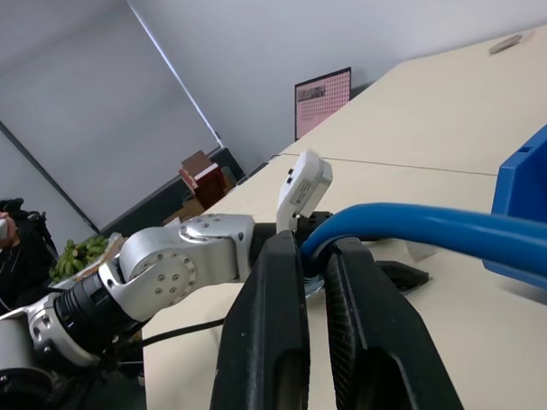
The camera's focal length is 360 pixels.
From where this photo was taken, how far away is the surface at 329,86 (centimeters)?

~106.9 cm

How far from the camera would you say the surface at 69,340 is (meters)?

~0.273 m

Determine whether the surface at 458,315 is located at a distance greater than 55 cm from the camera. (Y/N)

N

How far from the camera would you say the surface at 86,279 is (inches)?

~11.4 in

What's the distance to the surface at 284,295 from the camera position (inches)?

~2.7 in

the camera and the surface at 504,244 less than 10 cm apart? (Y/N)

Y

